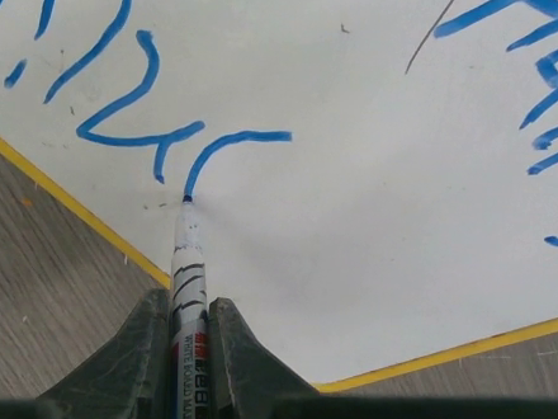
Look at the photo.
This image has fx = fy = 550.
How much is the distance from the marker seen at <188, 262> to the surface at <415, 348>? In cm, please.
From the marker seen at <188, 262> to the surface at <415, 348> it is 10.8 cm.
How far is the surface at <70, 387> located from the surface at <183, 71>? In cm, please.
Measured point to point, the surface at <70, 387> and the surface at <183, 71> are 10.0 cm apart.
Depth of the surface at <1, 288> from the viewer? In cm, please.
Relative to the camera, the surface at <1, 288> sits at a depth of 20.9 cm.
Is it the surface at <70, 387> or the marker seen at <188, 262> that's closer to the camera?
The nearer to the camera, of the surface at <70, 387> and the marker seen at <188, 262>, is the surface at <70, 387>.
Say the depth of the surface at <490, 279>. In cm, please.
In this image, the depth of the surface at <490, 279> is roughly 18.7 cm.
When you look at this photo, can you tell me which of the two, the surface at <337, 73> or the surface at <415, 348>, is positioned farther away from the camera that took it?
In terms of distance to the camera, between the surface at <337, 73> and the surface at <415, 348> the larger belongs to the surface at <415, 348>.
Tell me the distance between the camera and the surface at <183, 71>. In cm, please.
In this image, the depth of the surface at <183, 71> is roughly 15.5 cm.
